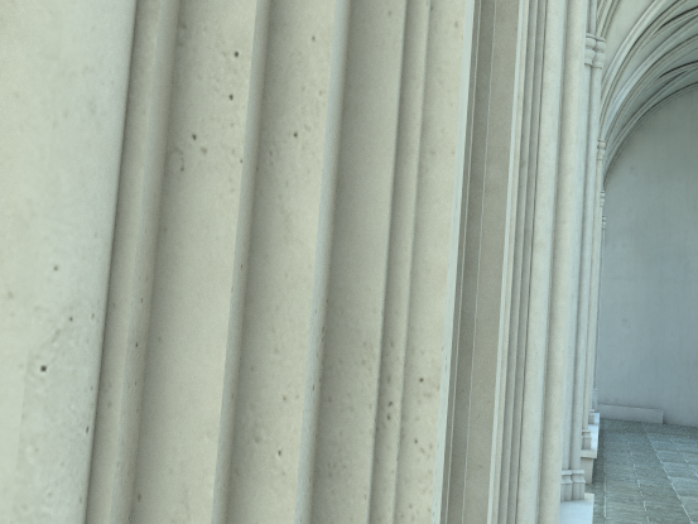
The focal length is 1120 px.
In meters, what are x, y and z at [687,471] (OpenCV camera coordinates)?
(4.54, 2.80, 15.32)

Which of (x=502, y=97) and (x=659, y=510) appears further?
(x=659, y=510)

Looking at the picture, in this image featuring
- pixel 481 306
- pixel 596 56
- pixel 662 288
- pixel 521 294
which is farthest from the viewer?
pixel 662 288

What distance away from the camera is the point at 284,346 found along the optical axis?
72 centimetres

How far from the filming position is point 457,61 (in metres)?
0.78

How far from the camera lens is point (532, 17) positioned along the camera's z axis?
175 inches

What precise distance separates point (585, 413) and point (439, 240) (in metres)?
13.1

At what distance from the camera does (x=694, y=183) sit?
25590 millimetres

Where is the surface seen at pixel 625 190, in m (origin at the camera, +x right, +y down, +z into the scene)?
(6.37, -1.67, 25.91)

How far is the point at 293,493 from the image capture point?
2.33ft

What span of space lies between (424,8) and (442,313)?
8.4 inches

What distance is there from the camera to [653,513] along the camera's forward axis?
11093 mm

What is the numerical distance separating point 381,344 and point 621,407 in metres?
25.6

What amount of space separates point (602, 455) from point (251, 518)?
16612 mm

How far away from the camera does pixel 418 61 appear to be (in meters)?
0.77

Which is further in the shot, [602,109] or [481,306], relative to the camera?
[602,109]

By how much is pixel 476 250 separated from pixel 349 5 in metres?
0.45

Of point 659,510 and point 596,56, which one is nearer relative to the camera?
point 596,56

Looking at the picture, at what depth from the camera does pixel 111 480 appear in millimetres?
673

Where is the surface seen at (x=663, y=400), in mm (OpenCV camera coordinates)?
(7019, 3090, 25398)

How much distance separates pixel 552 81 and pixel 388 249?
3.89m

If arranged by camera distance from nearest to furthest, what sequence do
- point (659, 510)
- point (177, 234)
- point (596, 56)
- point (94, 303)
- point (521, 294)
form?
point (94, 303) < point (177, 234) < point (521, 294) < point (596, 56) < point (659, 510)

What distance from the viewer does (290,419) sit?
2.34ft
